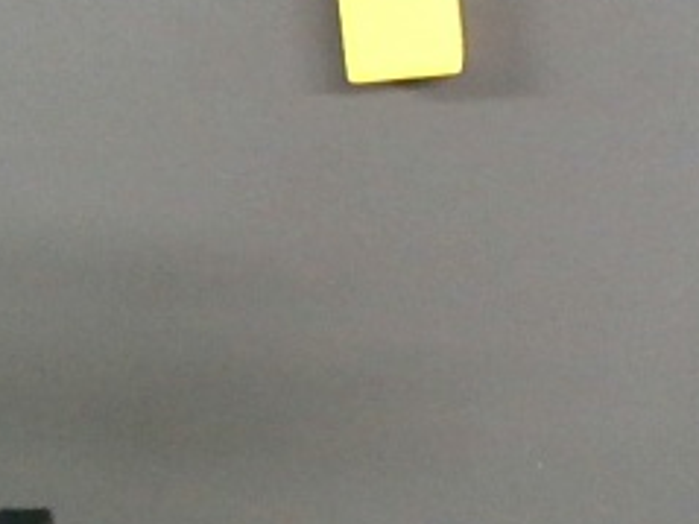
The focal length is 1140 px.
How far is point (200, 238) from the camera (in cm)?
56.0
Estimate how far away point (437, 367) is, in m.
0.565
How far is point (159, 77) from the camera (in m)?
0.548
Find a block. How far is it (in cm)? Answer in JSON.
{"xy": [405, 27], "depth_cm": 48.7}
